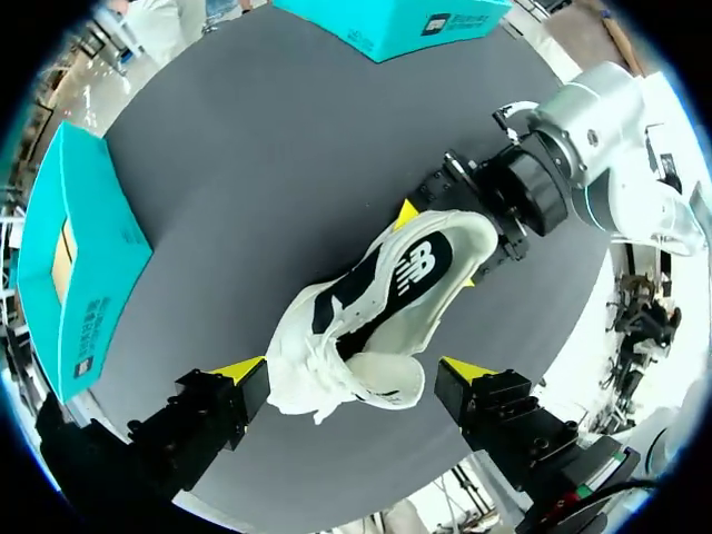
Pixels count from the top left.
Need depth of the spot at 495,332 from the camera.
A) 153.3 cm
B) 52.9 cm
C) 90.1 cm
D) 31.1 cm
D
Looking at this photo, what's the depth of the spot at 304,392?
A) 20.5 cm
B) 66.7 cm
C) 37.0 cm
A
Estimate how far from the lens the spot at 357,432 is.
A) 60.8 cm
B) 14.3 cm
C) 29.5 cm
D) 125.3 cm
C
